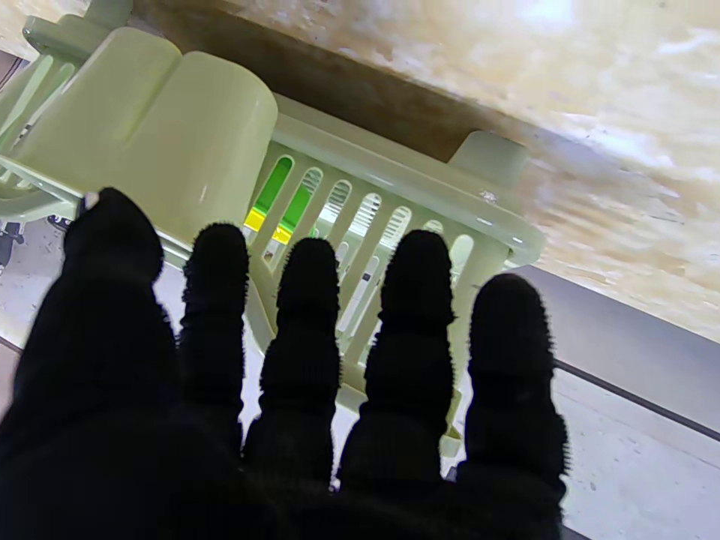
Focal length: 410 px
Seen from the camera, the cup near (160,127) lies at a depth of 19.6 cm.
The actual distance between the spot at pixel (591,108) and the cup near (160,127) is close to 21.4 cm.
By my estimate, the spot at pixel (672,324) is 50.6 cm from the camera.
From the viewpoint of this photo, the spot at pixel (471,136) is 27.8 cm away.
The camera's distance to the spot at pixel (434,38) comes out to 21.6 cm.
